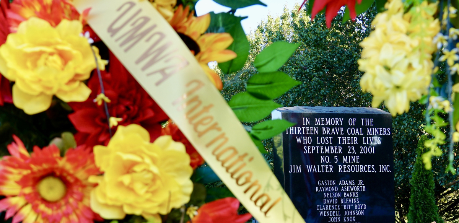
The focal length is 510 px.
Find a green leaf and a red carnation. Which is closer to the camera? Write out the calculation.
Green leaf: at (237, 36), depth: about 60.6 cm
Red carnation: at (118, 107), depth: about 50.6 cm
Comparison: 50.6 < 60.6
Closer: red carnation
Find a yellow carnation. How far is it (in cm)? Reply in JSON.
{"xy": [140, 175], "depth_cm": 45.7}
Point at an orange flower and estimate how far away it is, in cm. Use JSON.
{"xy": [202, 41], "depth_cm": 55.4}
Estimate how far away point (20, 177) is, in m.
0.47
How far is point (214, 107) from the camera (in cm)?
48.9
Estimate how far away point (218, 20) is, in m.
0.61
